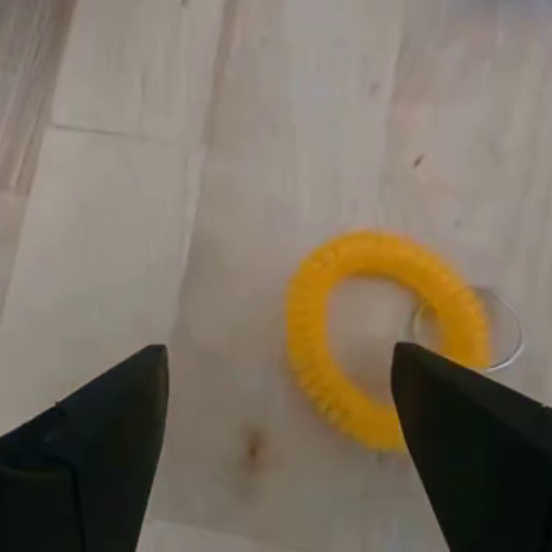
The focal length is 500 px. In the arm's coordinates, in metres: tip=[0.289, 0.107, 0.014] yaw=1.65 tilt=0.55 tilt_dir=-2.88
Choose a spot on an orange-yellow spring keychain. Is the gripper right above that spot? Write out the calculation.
Orange-yellow spring keychain: at (368, 336)
Going straight down, the gripper lands at: (278, 363)
Error right in the image ≈ 0.024 m
Error up in the image ≈ 0.007 m
Image right, in the arm's axes = (cos(yaw), sin(yaw)) = (cos(1.65), sin(1.65)) = (-0.079, 0.997)
Image up, in the arm's axes = (-sin(yaw), cos(yaw)) = (-0.997, -0.079)
Move = error right * image right + error up * image up = 0.024 * (-0.079, 0.997) + 0.007 * (-0.997, -0.079) = (-0.009, 0.023) m
Target = tip + move = (0.289, 0.107) + (-0.009, 0.023) = (0.280, 0.130) m
Distance to move = sqrt((-0.009)^2 + 0.023^2) = 0.025 m
Lined up (within 0.02 m)? 0.025 >= 0.02, so no
